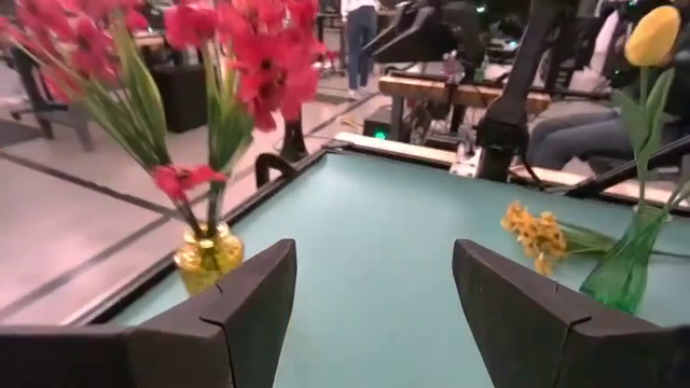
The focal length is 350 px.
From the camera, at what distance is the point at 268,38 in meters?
0.186

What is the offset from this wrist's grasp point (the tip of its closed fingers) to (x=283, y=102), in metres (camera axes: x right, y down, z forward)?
(-0.045, -0.071, 0.081)

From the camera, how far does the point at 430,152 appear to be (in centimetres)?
82.4

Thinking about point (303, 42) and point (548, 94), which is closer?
point (303, 42)

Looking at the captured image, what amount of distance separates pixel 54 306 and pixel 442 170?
5.944 ft

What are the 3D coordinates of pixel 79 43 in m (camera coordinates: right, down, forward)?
(-0.226, -0.129, 0.291)

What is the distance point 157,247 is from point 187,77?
2.119 meters

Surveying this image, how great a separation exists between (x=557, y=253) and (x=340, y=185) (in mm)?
384

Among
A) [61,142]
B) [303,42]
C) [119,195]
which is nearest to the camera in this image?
[303,42]

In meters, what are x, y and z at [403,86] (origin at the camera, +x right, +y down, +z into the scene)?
(0.278, -0.546, 1.726)

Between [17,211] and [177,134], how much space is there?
1570mm

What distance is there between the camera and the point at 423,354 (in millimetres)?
369

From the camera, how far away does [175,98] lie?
3378mm

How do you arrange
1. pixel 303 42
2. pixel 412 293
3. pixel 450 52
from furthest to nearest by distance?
pixel 412 293 → pixel 450 52 → pixel 303 42

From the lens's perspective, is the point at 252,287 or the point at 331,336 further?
the point at 331,336

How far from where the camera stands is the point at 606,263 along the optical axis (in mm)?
433

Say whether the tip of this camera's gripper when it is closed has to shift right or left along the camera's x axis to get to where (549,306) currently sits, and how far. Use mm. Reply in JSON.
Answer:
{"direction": "right", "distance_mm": 28}

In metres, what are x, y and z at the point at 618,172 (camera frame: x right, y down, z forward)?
(0.459, -0.041, 0.585)

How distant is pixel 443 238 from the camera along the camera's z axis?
545 mm

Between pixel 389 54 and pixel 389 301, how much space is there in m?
0.290

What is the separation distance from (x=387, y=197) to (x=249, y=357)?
0.595 m

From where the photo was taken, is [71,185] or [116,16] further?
[71,185]

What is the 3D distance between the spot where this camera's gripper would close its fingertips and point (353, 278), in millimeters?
368

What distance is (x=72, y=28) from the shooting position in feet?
0.936

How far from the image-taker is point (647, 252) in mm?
397

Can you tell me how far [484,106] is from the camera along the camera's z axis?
5.165ft

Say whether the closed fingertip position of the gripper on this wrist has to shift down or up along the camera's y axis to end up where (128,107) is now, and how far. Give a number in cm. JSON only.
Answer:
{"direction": "up", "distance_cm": 10.0}
